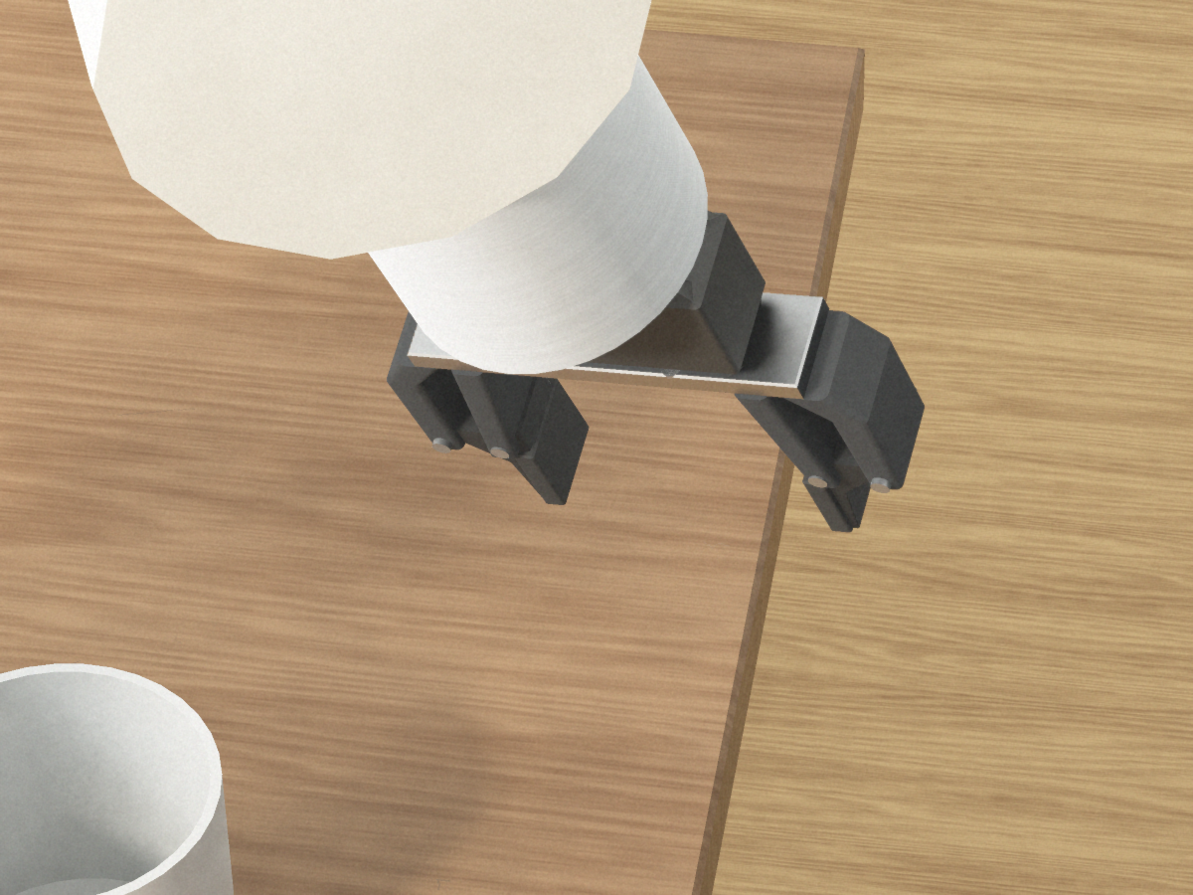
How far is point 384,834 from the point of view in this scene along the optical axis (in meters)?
1.485

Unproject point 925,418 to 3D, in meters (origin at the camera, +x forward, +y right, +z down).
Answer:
(2.876, 0.181, -0.016)

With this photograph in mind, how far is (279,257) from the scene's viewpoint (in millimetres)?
1665

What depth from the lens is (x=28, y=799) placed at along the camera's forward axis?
1.443 m

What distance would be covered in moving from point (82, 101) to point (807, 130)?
0.240 metres

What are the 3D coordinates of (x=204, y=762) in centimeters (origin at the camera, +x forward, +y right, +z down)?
(139.8, -10.5, 8.4)

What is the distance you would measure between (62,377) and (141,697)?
23.7 cm

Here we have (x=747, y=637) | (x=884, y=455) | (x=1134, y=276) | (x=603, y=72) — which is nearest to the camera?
(x=603, y=72)

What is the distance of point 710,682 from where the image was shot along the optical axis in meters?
1.526

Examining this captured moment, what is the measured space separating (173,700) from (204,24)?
18.48 inches

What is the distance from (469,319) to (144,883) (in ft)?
1.021

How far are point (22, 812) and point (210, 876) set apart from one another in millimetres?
86

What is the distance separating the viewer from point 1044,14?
10.267 feet

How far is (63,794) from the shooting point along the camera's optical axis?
144.5 centimetres

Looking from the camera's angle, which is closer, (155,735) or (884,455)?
(884,455)

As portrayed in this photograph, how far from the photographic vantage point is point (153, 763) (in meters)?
1.427

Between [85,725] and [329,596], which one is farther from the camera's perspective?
[329,596]

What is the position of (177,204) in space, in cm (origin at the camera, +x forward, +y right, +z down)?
(98.6, -7.9, -4.6)

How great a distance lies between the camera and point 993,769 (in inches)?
105.73

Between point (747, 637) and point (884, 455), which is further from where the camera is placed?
point (747, 637)

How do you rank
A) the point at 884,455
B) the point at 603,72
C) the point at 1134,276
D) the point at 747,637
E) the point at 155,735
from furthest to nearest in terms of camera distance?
the point at 1134,276 > the point at 747,637 > the point at 155,735 > the point at 884,455 > the point at 603,72

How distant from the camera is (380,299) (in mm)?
1650

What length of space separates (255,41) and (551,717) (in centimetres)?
57.6
